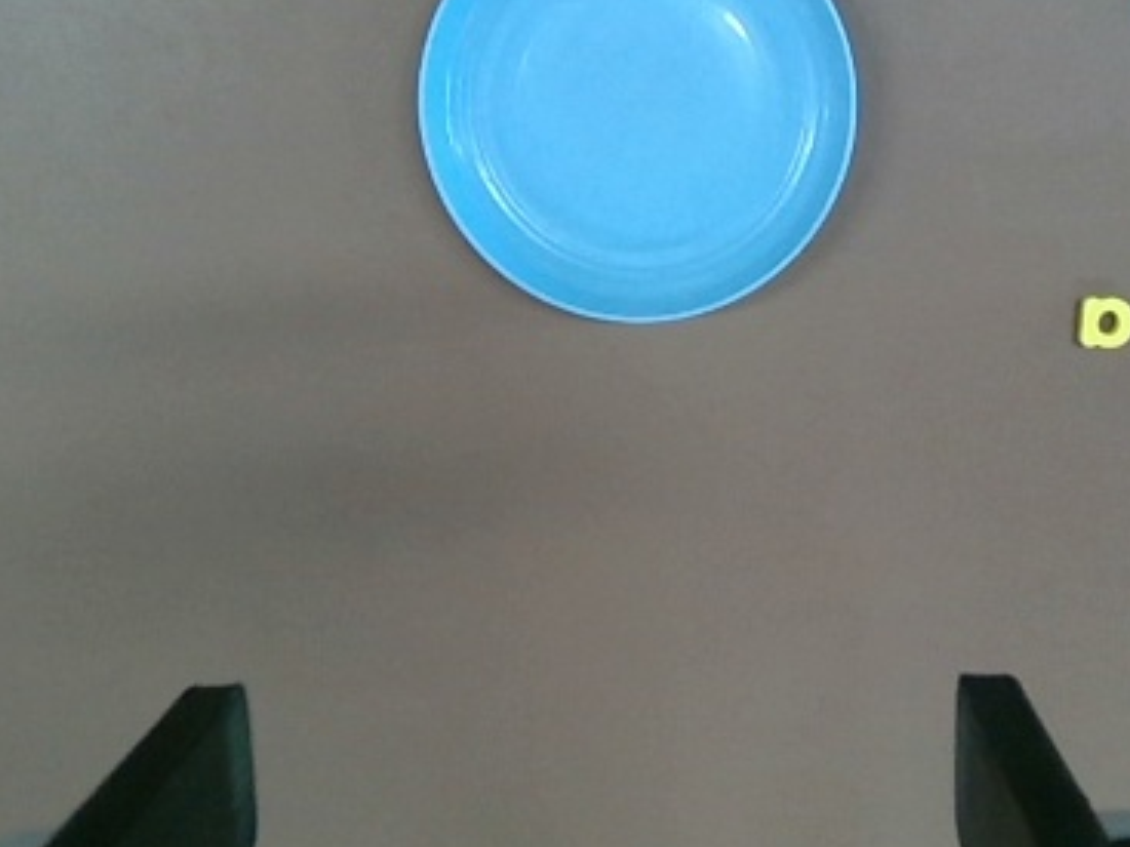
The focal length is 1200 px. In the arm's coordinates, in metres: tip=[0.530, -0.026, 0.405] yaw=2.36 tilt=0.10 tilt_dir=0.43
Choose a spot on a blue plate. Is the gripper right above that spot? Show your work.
Blue plate: at (635, 103)
Going straight down, the gripper lands at: (695, 232)
Gap right in the image ≈ -0.027 m
Gap up in the image ≈ 0.061 m
Image right, in the arm's axes = (cos(yaw), sin(yaw)) = (cos(2.36), sin(2.36)) = (-0.710, 0.704)
Image up, in the arm's axes = (-sin(yaw), cos(yaw)) = (-0.704, -0.710)
Move = gap right · image right + gap up · image up = -0.027 · (-0.710, 0.704) + 0.061 · (-0.704, -0.710) = (-0.024, -0.062) m
Target = tip + move = (0.530, -0.026) + (-0.024, -0.062) = (0.506, -0.088) m
Length of the move = √((-0.024)² + (-0.062)²) = 0.066 m
Lined up (within 0.02 m)? 0.066 ≥ 0.02, so no
